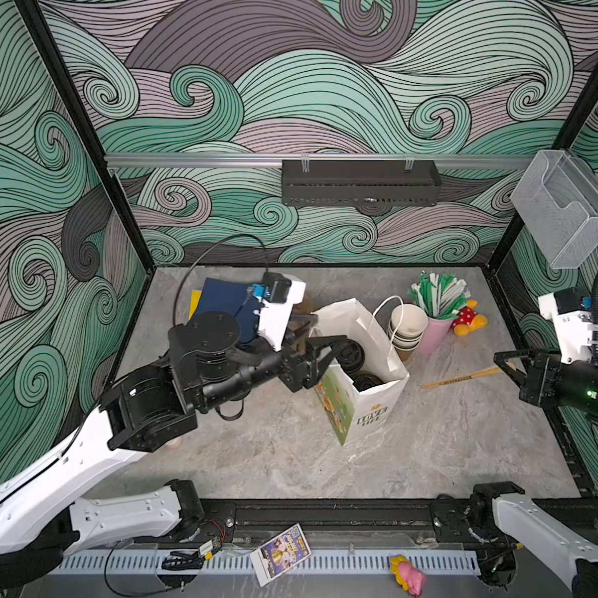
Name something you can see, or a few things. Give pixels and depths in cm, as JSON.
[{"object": "black plastic cup lid", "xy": [371, 380], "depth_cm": 82.5}, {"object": "stack of green paper cups", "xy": [407, 334], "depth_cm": 87.2}, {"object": "wrapped straws bundle", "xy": [441, 297], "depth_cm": 94.6}]
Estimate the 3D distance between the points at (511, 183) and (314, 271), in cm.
63.6
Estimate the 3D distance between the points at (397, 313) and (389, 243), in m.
0.382
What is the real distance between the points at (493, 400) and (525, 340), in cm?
28.7
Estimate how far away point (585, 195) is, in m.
0.840
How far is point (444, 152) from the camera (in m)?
0.971
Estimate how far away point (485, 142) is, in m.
0.946
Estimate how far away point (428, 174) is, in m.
0.972
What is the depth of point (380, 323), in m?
0.758
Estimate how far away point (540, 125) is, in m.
0.912
